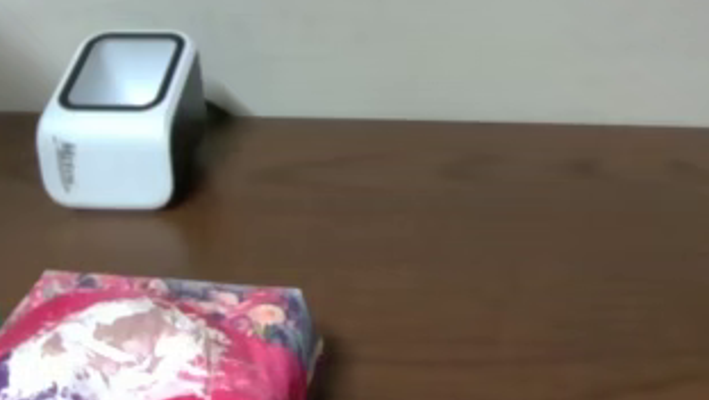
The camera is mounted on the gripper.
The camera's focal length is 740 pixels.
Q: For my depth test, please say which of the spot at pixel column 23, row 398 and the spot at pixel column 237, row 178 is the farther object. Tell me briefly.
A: Probably the spot at pixel column 237, row 178.
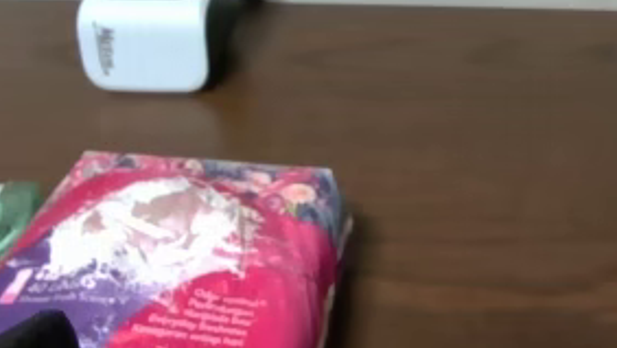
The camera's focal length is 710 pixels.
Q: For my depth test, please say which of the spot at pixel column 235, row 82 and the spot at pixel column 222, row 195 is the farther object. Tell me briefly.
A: Probably the spot at pixel column 235, row 82.
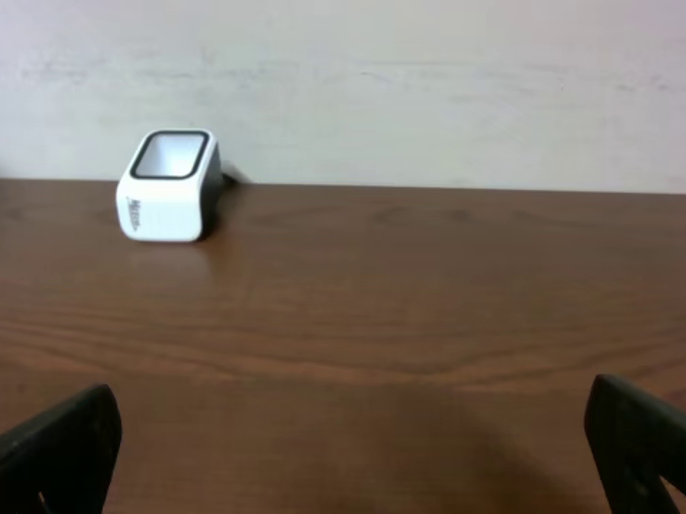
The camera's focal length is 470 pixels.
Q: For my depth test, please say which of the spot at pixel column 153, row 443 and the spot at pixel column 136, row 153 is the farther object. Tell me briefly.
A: Probably the spot at pixel column 136, row 153.
